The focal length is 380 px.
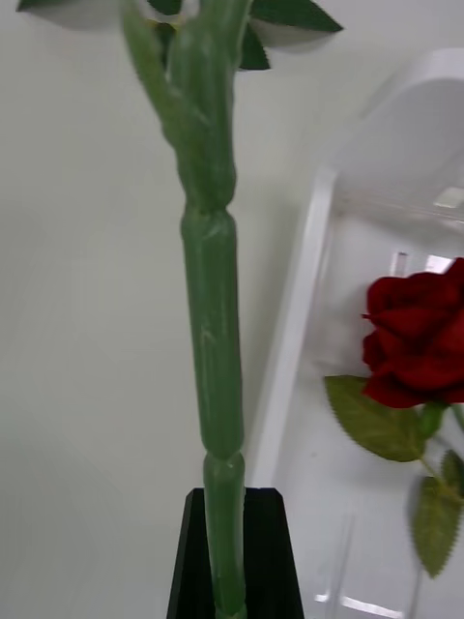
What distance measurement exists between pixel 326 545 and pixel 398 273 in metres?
0.187

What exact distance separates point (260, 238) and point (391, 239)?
3.53 inches

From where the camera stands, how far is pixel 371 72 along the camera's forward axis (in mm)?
280

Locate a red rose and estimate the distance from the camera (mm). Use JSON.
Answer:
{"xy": [415, 338], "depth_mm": 202}

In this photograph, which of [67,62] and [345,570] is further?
[67,62]

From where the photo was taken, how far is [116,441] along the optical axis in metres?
0.273

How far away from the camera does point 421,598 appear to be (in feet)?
0.782

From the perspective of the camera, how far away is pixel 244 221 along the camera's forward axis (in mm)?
279

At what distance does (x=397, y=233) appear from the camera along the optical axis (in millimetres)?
259

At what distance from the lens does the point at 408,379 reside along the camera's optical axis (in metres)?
0.203

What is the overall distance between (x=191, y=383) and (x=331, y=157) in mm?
175

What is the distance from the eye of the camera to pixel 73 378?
0.919 ft

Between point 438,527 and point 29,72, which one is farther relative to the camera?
point 29,72

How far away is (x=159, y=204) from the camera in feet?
0.939

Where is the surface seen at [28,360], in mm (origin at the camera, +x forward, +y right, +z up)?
(285, -150, -37)

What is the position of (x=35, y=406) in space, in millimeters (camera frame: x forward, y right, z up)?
(281, -143, -71)

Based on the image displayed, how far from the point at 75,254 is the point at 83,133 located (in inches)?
3.83

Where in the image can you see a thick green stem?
(213, 319)
